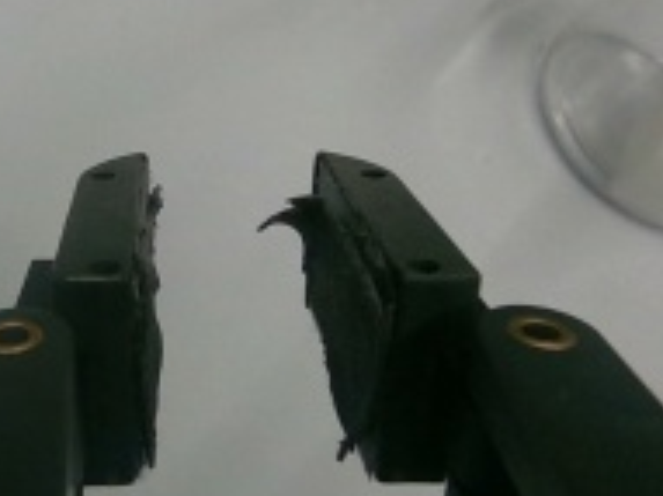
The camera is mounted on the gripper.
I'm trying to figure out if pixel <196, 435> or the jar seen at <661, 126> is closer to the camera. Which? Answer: Pixel <196, 435>.
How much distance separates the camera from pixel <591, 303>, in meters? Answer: Around 0.225 meters.
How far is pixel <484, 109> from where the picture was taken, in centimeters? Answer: Around 24.2 centimeters.
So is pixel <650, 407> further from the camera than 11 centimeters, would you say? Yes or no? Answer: No.
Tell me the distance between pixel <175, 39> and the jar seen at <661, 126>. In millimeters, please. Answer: Around 140 millimeters.
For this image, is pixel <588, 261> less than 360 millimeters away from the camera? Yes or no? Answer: Yes.
